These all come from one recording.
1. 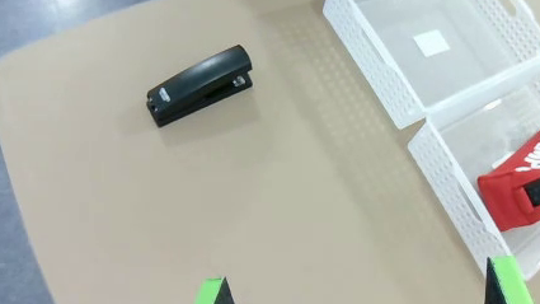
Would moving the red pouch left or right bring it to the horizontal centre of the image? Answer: left
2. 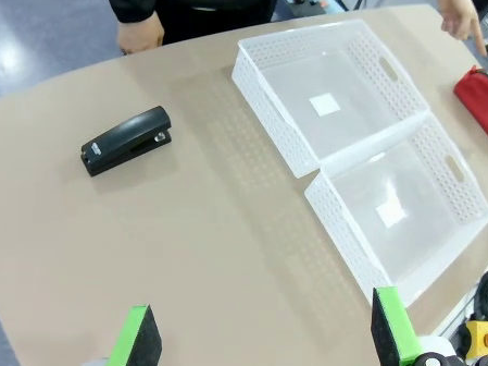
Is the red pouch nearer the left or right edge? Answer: right
